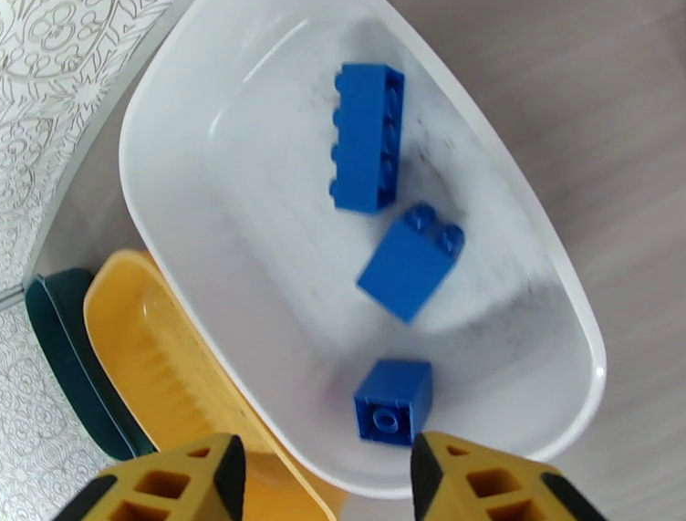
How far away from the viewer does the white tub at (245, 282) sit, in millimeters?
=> 215
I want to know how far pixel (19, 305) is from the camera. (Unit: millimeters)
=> 594
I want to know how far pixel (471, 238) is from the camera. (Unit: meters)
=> 0.178
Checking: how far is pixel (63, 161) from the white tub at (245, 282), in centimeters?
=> 33.1
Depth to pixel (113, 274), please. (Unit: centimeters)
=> 22.6
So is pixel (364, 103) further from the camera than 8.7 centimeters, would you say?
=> Yes.
